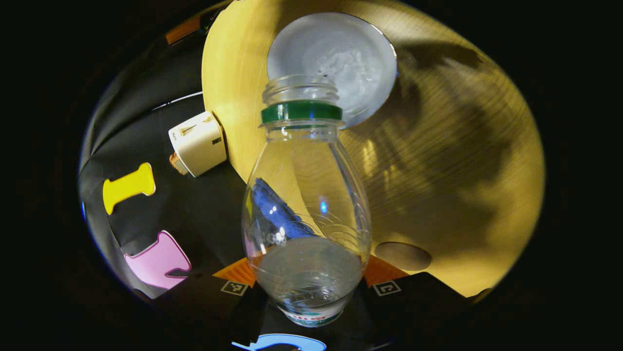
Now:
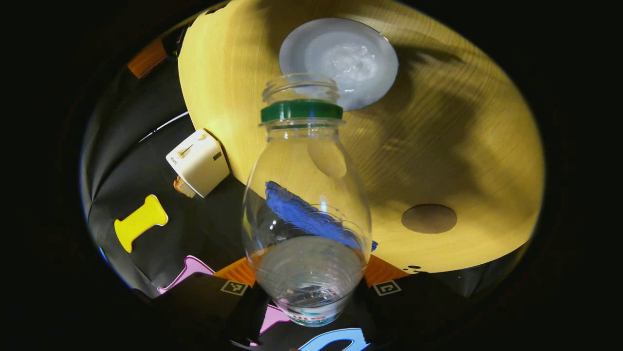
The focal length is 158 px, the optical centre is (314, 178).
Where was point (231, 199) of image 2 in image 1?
[221, 183]
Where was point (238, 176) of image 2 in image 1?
[234, 165]
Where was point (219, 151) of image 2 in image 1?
[219, 136]
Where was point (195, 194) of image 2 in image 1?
[188, 172]
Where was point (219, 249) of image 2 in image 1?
[194, 231]
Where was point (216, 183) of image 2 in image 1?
[210, 166]
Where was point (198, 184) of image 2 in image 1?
[192, 164]
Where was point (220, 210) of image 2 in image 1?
[205, 193]
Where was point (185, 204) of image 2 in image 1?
[176, 179]
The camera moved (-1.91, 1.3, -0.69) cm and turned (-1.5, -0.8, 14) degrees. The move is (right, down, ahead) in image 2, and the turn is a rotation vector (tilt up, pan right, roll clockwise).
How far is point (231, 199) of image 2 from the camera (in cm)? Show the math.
In image 1: (221, 183)
Lens distortion: too large to triangulate
Depth ≈ 49.1 cm
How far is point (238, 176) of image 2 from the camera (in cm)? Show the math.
In image 1: (234, 165)
Lens distortion: too large to triangulate
Depth ≈ 51.8 cm
